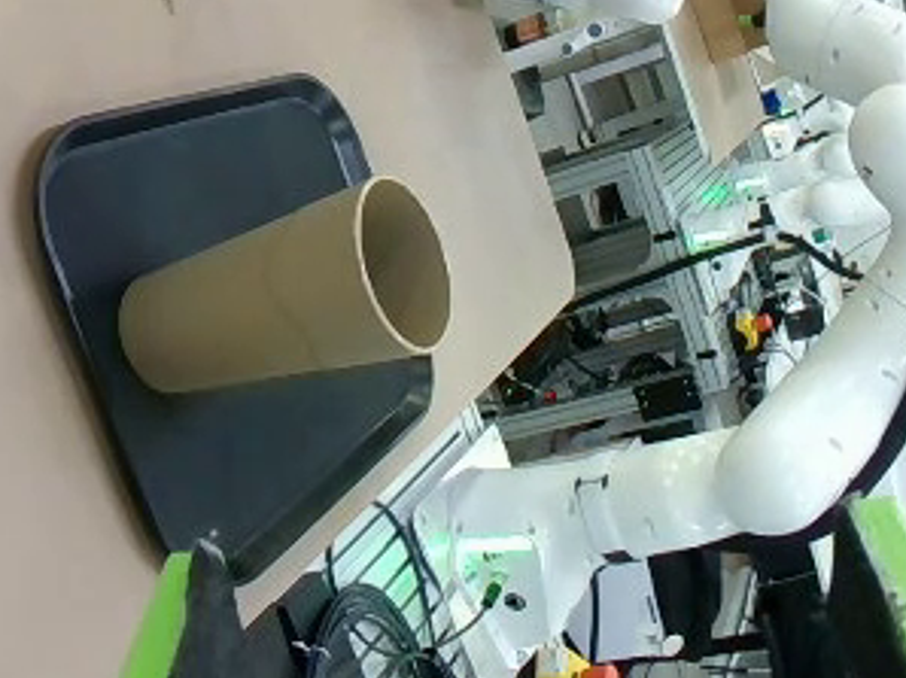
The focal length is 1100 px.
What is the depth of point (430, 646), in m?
0.979
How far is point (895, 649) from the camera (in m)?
0.101
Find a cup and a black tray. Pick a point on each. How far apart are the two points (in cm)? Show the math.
Cup: pixel (342, 284), depth ~ 48.6 cm
Black tray: pixel (238, 466), depth ~ 61.3 cm
Difference in the image plane ~ 13.5 cm
Depth difference = 61.3 - 48.6 = 12.7 cm
Total distance = sqrt(difference in the image plane**2 + depth difference**2) = sqrt(13.5**2 + 12.7**2) = 18.5 cm
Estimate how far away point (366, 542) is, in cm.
98.6
